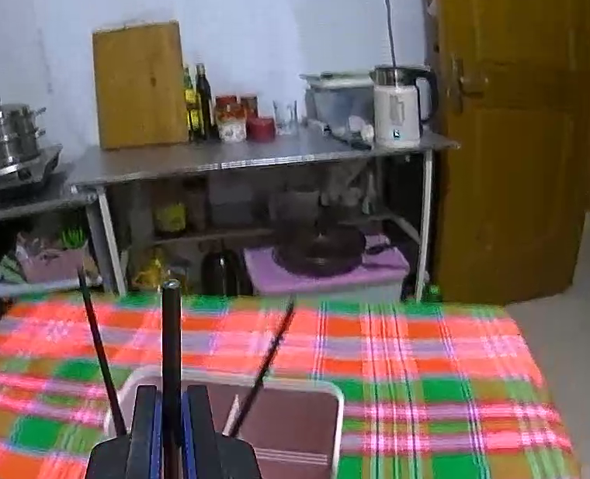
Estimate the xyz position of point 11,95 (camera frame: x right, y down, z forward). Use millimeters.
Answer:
(-1007, -563, 1483)

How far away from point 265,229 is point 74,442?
52.58 inches

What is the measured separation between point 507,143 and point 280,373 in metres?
1.46

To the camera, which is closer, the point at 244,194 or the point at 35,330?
the point at 35,330

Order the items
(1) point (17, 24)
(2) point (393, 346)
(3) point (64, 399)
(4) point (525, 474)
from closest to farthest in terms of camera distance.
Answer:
(4) point (525, 474), (3) point (64, 399), (2) point (393, 346), (1) point (17, 24)

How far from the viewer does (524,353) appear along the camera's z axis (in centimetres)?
55.1

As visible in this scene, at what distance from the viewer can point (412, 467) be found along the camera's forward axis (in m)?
0.39

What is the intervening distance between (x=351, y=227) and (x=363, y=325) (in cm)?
108.4

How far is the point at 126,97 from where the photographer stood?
1562 millimetres

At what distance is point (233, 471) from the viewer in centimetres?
8.5

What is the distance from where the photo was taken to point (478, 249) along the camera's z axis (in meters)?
1.76

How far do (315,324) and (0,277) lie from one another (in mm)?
1187

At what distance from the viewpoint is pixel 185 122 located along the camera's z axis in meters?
1.61

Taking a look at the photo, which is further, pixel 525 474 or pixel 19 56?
pixel 19 56

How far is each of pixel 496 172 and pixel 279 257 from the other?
870 mm

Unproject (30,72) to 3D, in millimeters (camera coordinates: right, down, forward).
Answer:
(-918, -639, 1475)

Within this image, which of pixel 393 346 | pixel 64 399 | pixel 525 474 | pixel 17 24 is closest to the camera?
pixel 525 474

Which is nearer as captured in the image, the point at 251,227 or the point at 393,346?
the point at 393,346

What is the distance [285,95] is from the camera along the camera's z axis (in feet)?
5.68

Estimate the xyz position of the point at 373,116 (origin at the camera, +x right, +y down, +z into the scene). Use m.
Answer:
(0.278, -0.408, 1.564)

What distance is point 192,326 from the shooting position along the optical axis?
621mm

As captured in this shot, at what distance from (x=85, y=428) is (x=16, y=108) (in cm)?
122.0

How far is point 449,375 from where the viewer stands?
19.89 inches
